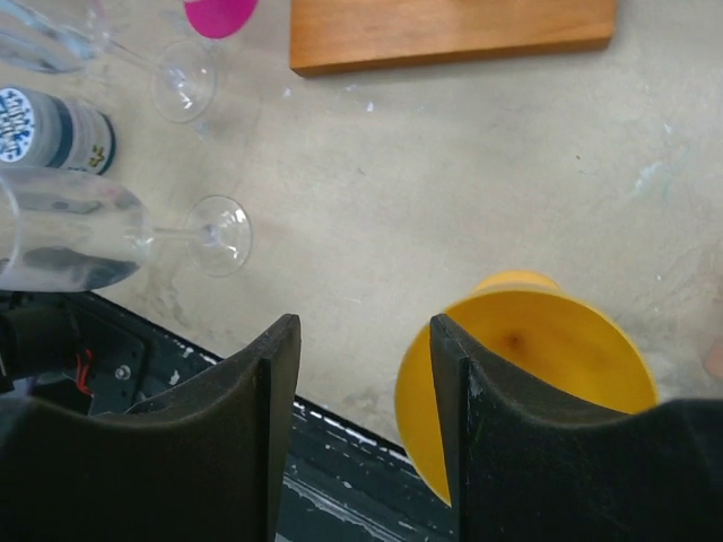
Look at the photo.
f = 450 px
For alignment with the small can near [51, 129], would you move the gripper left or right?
left
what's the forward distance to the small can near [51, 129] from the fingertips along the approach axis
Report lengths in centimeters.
23.1
